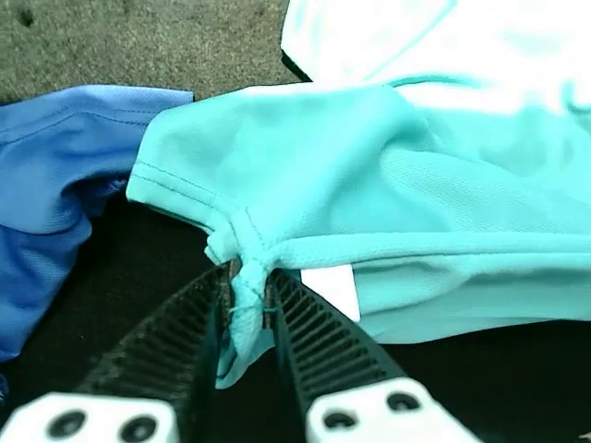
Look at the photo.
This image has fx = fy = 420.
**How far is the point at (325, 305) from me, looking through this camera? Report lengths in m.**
The point at (325, 305) sits about 0.112 m away.

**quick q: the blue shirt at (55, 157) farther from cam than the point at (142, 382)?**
Yes

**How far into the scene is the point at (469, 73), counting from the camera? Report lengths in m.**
Its depth is about 0.223 m.

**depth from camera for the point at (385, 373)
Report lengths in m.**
Maybe 0.088 m.

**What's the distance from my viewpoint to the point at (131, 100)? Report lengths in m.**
The depth is 0.212 m.

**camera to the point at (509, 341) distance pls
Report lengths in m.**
Around 0.235 m.

